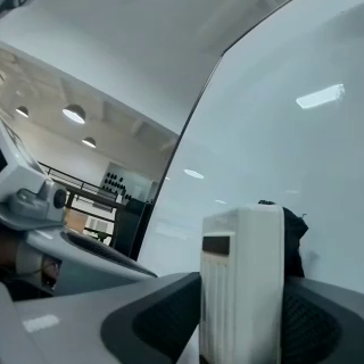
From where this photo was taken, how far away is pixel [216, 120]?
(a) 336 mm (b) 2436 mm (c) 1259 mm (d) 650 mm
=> (a) 336 mm
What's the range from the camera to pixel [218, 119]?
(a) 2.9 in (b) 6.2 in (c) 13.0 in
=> (c) 13.0 in
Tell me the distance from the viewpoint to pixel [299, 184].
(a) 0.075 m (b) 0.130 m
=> (b) 0.130 m
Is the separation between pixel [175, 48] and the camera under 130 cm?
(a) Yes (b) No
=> (b) No
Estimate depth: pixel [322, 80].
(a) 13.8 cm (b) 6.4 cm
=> (a) 13.8 cm
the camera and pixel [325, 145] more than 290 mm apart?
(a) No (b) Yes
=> (a) No
